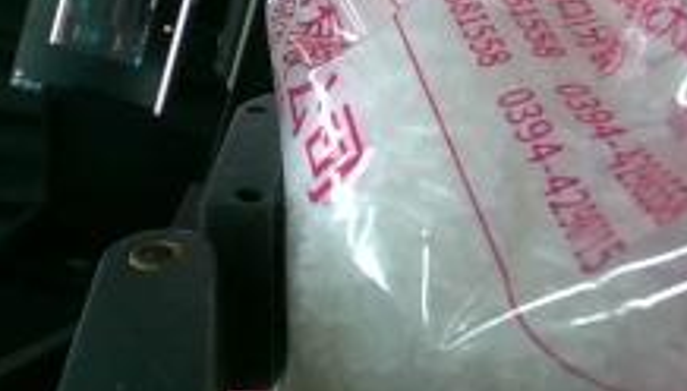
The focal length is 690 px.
The image puts point x=74, y=200 at a depth of 5.2 feet.
In this image, the depth of point x=146, y=111 is roughly 4.9 feet.
From point x=96, y=143 to point x=146, y=111 it is 0.5 feet.
